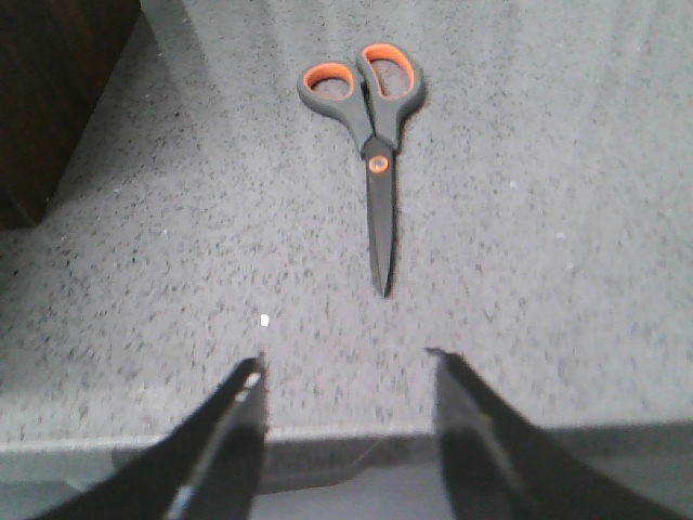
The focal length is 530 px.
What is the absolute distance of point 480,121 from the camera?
318mm

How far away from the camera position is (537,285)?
240 millimetres

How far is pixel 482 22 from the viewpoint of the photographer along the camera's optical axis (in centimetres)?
38.9

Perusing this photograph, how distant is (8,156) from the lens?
0.281m

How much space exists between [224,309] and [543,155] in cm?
18.8

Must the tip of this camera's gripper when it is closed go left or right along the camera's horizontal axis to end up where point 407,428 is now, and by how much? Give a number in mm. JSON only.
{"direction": "right", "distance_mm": 22}

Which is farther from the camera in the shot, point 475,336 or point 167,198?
point 167,198

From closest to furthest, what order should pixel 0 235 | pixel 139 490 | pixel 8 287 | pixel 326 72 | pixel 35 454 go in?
pixel 139 490, pixel 35 454, pixel 8 287, pixel 0 235, pixel 326 72

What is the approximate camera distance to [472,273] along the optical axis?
24.9 cm

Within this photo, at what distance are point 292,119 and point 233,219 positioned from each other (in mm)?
89

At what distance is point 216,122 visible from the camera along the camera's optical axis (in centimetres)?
34.8

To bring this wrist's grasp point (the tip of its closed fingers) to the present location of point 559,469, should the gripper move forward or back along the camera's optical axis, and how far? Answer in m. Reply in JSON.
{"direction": "back", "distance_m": 0.046}

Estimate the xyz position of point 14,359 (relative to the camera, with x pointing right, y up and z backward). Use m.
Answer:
(-0.156, -0.051, -0.248)

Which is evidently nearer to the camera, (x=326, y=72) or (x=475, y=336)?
(x=475, y=336)

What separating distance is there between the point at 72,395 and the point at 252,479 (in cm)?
17.0

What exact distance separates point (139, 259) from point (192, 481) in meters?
0.228

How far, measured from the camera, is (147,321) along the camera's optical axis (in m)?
0.253

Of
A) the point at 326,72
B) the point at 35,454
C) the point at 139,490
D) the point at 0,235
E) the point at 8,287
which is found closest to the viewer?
the point at 139,490

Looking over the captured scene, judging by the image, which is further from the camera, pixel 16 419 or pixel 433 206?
pixel 433 206

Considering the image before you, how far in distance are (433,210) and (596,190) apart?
83 millimetres

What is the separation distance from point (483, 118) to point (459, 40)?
90 mm

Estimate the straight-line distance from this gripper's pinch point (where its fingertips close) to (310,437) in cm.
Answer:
10.4

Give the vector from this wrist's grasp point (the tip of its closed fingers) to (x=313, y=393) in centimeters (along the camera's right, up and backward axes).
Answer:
(-1.6, -2.8, -10.3)

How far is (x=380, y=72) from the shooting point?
36.3cm

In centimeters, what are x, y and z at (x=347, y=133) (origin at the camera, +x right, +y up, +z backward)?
(-0.2, 7.1, -32.5)

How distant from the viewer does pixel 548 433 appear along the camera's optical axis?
0.668ft

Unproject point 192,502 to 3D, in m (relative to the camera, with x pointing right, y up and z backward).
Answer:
(-0.019, -0.031, -0.066)
